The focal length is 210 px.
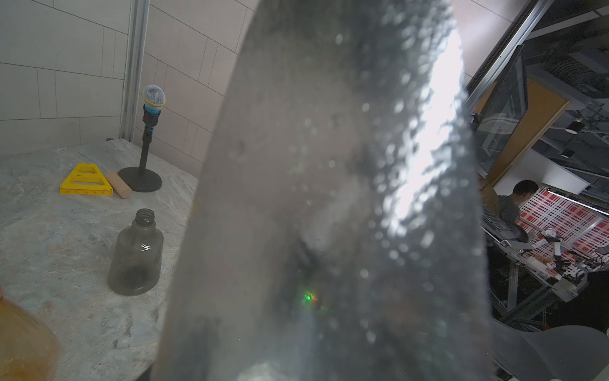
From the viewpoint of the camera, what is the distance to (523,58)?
51.6 centimetres

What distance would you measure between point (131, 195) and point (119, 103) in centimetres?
38.5

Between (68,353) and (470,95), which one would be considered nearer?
(68,353)

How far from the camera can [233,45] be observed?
2.216ft

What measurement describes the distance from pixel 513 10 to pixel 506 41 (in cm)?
7.7

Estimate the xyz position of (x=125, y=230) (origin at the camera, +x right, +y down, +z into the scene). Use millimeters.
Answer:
(-299, 49, 375)

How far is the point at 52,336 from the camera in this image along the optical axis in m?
0.301

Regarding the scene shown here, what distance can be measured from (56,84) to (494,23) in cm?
119.2

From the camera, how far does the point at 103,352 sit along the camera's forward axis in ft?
1.028

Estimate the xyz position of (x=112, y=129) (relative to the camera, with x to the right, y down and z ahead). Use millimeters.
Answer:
(-659, -239, 765)

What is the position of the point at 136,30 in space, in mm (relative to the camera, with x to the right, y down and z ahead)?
(-504, -503, 675)

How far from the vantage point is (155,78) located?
73.6 centimetres

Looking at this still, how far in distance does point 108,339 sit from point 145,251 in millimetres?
130

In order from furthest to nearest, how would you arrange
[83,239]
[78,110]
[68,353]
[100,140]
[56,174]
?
[100,140]
[78,110]
[56,174]
[83,239]
[68,353]

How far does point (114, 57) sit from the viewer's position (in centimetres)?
66.9

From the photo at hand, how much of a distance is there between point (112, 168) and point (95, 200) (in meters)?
0.155

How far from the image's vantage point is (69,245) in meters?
0.408

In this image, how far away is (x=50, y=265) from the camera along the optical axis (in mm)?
368

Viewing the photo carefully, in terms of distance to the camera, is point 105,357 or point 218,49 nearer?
point 105,357

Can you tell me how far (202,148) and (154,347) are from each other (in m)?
0.629

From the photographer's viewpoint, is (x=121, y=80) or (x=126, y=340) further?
(x=121, y=80)

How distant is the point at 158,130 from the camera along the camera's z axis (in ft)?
2.632

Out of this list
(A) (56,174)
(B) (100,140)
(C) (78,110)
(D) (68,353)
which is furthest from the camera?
(B) (100,140)
